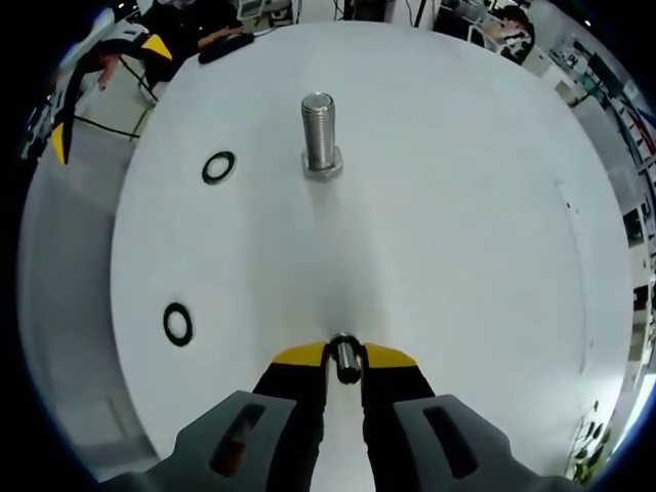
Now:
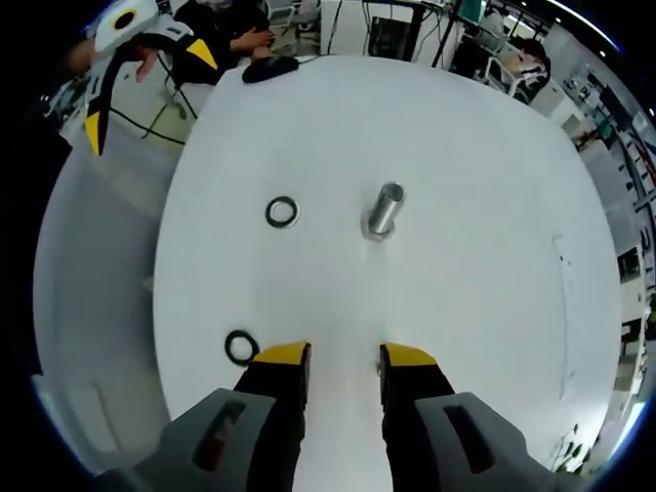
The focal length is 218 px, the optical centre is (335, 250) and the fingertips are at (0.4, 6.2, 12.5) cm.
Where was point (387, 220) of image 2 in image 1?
[326, 148]
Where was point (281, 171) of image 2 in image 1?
[230, 134]
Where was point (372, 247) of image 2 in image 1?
[316, 189]
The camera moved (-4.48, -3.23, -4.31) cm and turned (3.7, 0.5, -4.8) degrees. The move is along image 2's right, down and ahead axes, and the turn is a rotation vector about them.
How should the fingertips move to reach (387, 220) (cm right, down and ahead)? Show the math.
Same point in image 1: (326, 148)
Lens distortion: too large to triangulate
Depth ≈ 17.4 cm
Right of the camera ≈ 4.3 cm
Down from the camera ≈ -2.5 cm
From the fingertips = (right, down, depth) - fingertips = (4.3, -2.5, 17.4) - (0.4, 6.2, 12.5) = (3.9, -8.7, 4.9) cm
Would the fingertips close on that exact spot? no
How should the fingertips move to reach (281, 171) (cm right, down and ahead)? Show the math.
Same point in image 1: (230, 134)
Lens distortion: too large to triangulate
Depth ≈ 22.4 cm
Right of the camera ≈ -6.0 cm
Down from the camera ≈ -8.7 cm
From the fingertips = (right, down, depth) - fingertips = (-6.0, -8.7, 22.4) - (0.4, 6.2, 12.5) = (-6.4, -14.9, 9.9) cm
Would the fingertips close on that exact spot? no
